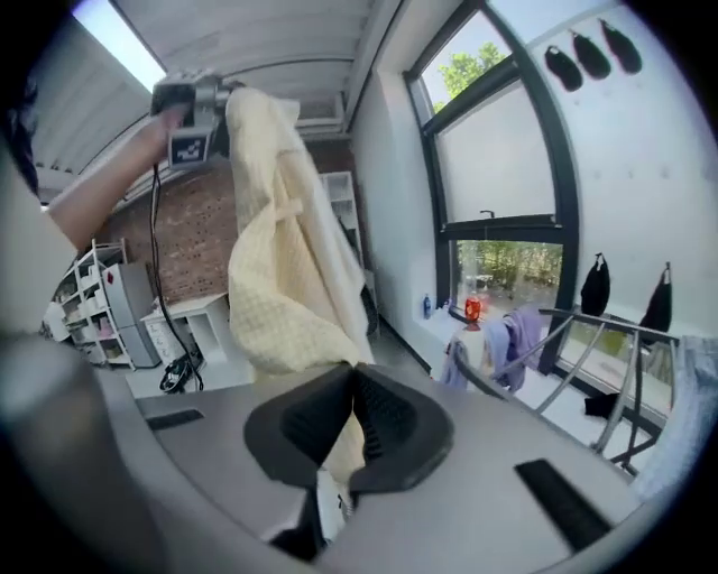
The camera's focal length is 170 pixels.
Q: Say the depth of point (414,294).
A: 52.8 in.
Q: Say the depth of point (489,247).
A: 35.6 in.
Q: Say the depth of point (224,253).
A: 77.2 in.
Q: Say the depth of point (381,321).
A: 87.7 in.
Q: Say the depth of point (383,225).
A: 65.0 in.
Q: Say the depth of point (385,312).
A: 81.0 in.
